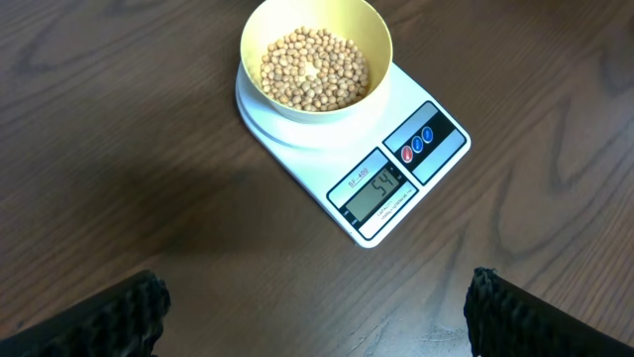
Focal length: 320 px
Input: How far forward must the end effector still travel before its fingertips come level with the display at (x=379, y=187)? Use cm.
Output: 18.4 cm.
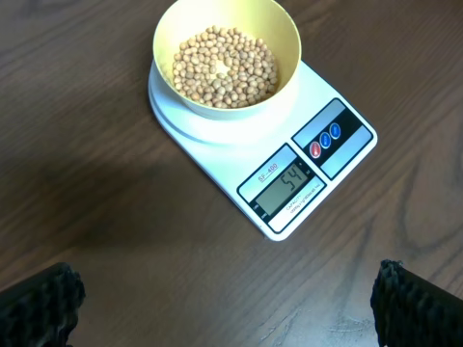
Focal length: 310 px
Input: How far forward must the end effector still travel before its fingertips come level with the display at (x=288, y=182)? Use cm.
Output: 18.4 cm.
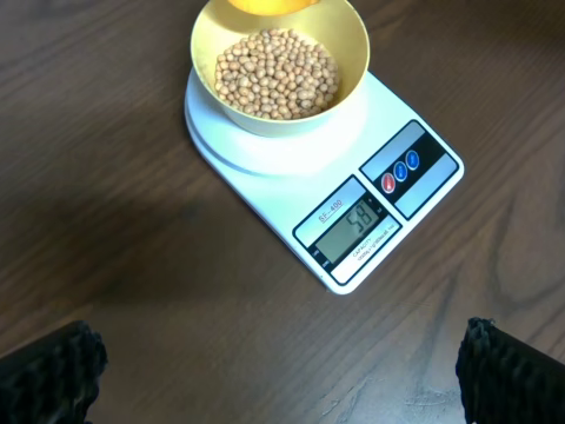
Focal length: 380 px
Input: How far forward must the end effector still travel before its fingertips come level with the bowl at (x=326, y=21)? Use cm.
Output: 24.0 cm.
